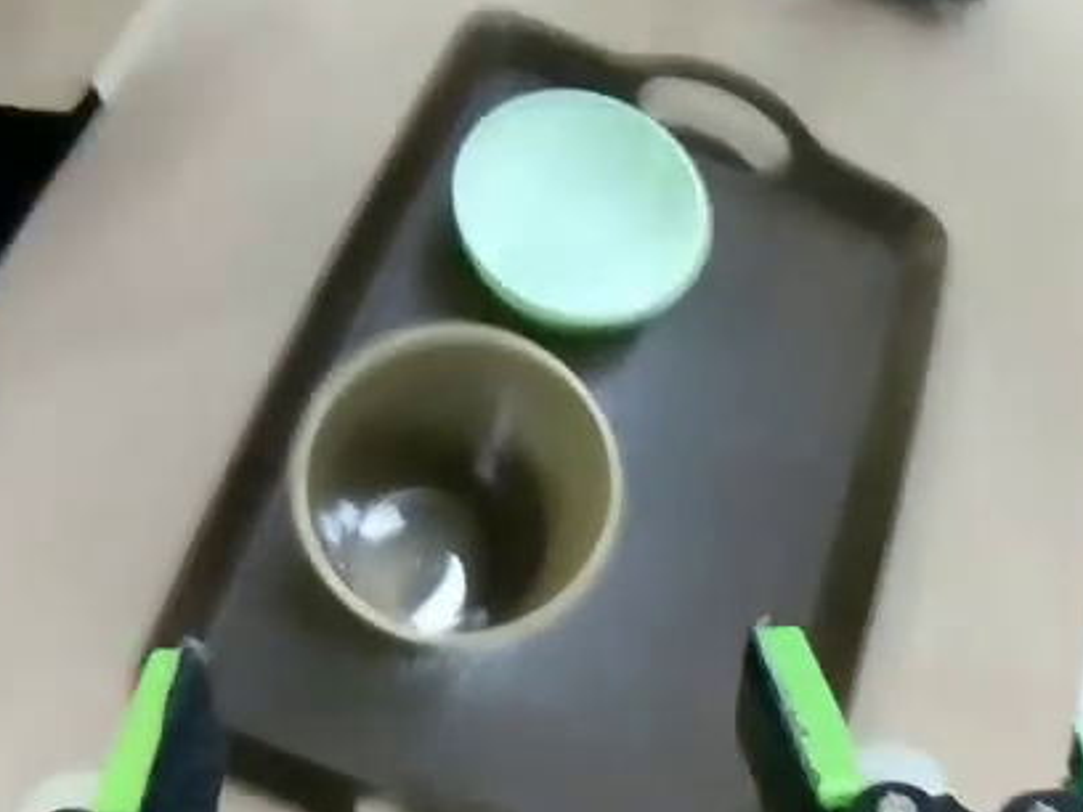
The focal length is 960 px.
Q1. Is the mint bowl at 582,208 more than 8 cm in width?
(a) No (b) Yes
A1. b

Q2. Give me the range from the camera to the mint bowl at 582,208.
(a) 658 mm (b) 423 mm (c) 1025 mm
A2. b

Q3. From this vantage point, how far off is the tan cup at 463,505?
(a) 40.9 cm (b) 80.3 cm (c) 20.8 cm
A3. a

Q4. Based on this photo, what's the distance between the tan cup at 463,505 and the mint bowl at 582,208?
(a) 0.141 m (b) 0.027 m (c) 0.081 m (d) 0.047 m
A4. a

